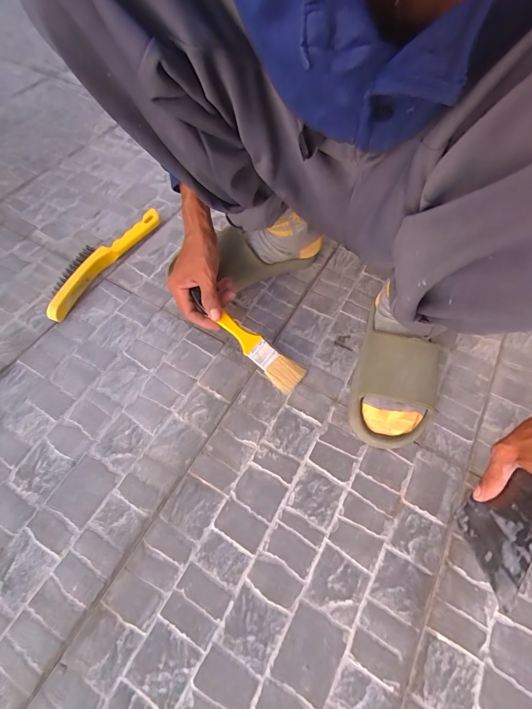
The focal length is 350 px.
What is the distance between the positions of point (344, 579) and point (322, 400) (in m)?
0.207

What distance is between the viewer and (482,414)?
471 millimetres

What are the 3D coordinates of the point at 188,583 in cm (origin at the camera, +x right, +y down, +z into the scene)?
(-8.2, 24.2, 36.8)

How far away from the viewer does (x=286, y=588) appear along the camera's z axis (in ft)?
1.208

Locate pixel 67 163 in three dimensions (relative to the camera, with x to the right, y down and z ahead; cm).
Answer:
(-41.3, -39.7, 72.0)

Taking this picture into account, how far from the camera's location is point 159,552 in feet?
1.256

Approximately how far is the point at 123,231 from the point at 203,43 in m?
0.434

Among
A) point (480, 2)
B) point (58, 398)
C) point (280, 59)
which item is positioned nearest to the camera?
point (480, 2)

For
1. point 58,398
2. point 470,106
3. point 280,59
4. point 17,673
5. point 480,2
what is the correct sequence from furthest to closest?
point 58,398, point 17,673, point 280,59, point 470,106, point 480,2

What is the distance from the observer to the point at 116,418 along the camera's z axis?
0.454 m

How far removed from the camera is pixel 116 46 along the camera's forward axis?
22.2 cm

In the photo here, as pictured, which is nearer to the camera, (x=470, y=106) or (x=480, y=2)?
(x=480, y=2)

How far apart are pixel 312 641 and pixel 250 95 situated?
50.5cm

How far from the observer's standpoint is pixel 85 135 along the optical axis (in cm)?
76.5

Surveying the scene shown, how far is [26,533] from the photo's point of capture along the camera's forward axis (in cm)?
38.7

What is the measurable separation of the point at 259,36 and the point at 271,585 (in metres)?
0.474

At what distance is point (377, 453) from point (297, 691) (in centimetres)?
24.9

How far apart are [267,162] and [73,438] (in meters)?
0.396

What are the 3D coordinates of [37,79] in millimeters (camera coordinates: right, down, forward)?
(-591, -712, 896)

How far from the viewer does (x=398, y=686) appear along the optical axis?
1.088 feet

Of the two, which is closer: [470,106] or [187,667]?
[470,106]

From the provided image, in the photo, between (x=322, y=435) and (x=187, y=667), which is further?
(x=322, y=435)

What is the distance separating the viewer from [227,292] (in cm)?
47.9
